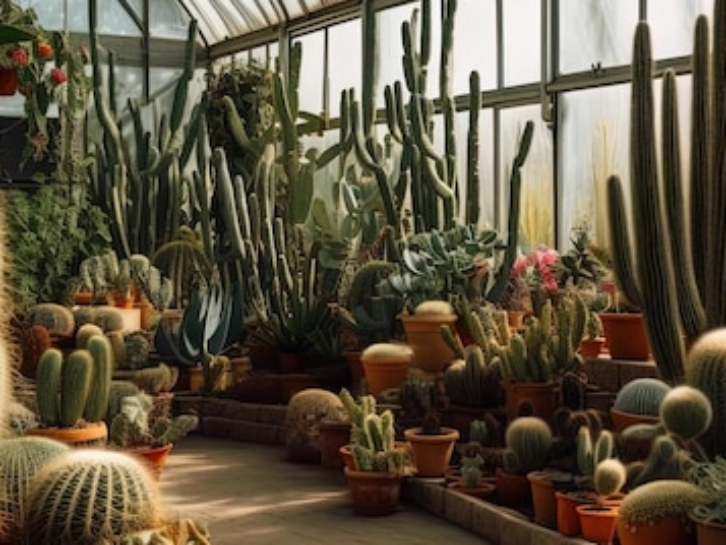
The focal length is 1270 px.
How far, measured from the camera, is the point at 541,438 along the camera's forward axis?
5.52 m

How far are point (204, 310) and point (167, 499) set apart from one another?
2.59 metres

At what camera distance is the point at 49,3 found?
16433 mm

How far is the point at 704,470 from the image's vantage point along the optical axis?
446cm

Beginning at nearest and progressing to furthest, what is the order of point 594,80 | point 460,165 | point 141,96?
1. point 594,80
2. point 460,165
3. point 141,96

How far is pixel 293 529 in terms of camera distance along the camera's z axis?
18.8 feet

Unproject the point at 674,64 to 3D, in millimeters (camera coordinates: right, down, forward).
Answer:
(2110, -1414, 8572)

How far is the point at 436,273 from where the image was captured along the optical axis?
779 cm

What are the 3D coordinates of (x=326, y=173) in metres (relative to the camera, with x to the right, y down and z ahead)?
(-0.40, -1.09, 14.09)

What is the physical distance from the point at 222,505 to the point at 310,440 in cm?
116

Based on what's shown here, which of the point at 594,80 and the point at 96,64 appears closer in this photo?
the point at 594,80

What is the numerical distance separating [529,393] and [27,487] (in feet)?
8.91

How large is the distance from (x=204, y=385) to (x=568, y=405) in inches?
144

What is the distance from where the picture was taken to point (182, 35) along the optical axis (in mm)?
17455

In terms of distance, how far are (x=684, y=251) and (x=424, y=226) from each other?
3.56 meters

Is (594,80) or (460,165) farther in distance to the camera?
(460,165)

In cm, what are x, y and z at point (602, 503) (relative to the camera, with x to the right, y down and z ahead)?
(93, 90, 489)

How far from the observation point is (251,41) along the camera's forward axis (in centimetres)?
1650

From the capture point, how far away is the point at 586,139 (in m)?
9.51

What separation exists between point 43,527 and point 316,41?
37.9ft

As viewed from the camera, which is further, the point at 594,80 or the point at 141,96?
the point at 141,96

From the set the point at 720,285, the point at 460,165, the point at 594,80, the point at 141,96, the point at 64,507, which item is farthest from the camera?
the point at 141,96

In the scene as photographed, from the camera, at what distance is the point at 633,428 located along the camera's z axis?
17.1ft
